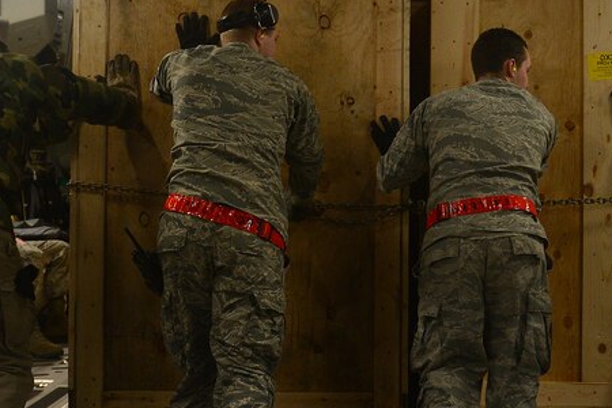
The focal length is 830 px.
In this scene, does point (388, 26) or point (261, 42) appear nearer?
point (261, 42)

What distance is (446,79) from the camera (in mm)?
4334

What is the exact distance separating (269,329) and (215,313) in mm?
213

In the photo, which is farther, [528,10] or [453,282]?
[528,10]

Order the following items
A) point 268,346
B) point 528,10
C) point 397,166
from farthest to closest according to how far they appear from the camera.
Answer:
point 528,10 > point 397,166 > point 268,346

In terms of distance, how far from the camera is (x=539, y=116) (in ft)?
11.7

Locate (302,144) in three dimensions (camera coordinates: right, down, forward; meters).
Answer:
(-0.01, -0.24, 3.51)

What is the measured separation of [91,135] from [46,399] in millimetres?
2151

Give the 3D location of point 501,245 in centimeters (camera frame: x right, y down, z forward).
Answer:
(79, 17, 333)

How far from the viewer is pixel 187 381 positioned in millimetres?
3285

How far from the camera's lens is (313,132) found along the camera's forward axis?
11.6 ft

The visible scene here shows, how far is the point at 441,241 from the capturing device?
345cm

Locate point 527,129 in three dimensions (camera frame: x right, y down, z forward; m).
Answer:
(0.93, -0.31, 3.51)

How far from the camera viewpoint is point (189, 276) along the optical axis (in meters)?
3.13

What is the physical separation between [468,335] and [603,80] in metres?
1.76

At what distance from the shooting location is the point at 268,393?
3076 millimetres

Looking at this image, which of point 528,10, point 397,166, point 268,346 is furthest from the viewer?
point 528,10

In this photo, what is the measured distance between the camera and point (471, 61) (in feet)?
13.2

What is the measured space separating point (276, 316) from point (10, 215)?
1.09 m

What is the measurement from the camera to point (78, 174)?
14.0ft

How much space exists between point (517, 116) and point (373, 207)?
0.95 meters

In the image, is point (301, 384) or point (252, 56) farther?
point (301, 384)

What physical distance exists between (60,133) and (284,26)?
1.29 meters
